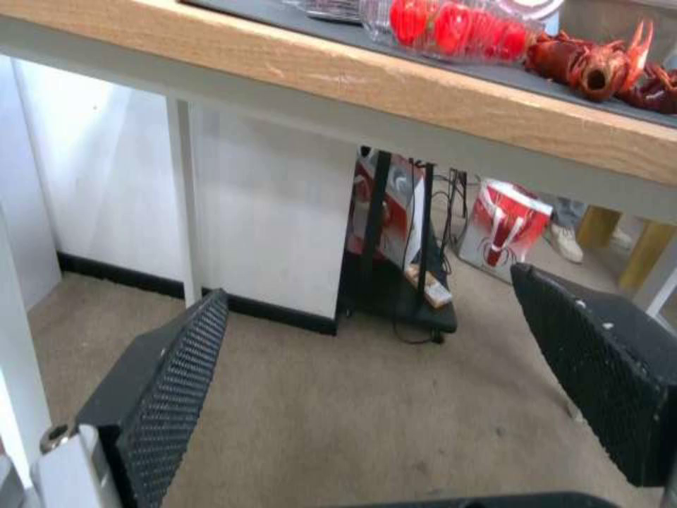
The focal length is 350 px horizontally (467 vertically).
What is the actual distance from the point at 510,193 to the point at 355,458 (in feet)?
3.635

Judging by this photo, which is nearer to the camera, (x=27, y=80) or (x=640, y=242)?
(x=27, y=80)

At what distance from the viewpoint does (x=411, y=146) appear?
0.760ft

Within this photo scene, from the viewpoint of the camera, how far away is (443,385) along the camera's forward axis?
1.059 metres

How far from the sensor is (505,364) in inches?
46.56

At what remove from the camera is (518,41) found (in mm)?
302

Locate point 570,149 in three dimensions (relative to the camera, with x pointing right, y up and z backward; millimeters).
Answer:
(138, 52, -205)

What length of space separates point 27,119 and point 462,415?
134.2cm

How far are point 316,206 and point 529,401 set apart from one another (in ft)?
2.662

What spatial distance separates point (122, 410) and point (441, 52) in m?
0.229

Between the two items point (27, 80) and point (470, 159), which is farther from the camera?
point (27, 80)

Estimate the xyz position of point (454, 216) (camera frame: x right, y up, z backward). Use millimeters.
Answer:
(635, 199, -1928)

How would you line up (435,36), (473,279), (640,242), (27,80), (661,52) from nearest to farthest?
1. (435,36)
2. (661,52)
3. (27,80)
4. (473,279)
5. (640,242)

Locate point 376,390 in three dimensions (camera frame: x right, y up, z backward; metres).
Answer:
(0.102, -0.276, -0.990)

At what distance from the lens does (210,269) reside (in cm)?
104.5

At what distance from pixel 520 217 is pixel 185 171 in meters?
1.293

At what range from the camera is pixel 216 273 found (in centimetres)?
105.1

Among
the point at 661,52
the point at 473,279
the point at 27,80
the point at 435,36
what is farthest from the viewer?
the point at 473,279

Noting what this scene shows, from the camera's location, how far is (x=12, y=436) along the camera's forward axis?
466 mm

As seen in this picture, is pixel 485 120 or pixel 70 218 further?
pixel 70 218

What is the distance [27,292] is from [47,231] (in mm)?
139

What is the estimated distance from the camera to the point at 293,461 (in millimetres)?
800

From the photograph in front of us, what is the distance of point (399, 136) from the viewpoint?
0.228 m
